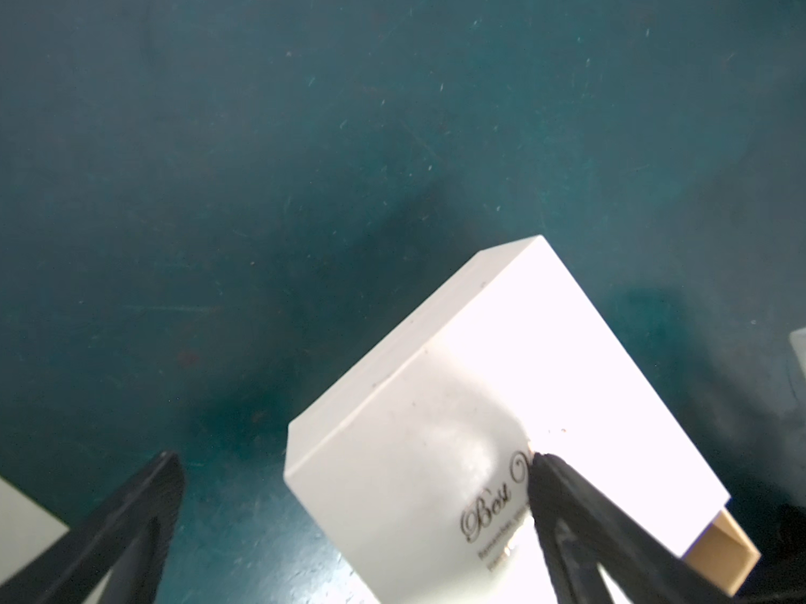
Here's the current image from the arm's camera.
How far off are the gripper fingertips from the printed lid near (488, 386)?
(A) 41 mm (B) 75 mm (C) 251 mm (D) 137 mm
Answer: A
